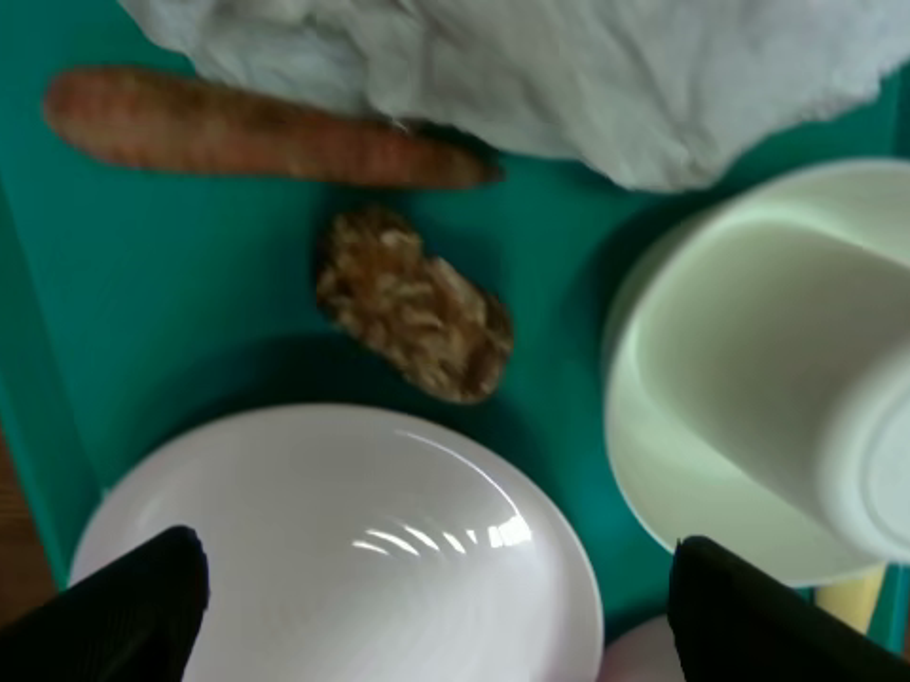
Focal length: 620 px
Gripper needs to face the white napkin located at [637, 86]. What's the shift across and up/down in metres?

0.046 m right, 0.063 m up.

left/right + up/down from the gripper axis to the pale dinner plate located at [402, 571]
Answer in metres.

0.013 m left, 0.103 m down.

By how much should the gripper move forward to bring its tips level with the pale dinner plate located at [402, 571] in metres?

About 0.095 m.

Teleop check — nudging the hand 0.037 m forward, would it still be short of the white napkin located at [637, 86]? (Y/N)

Y.

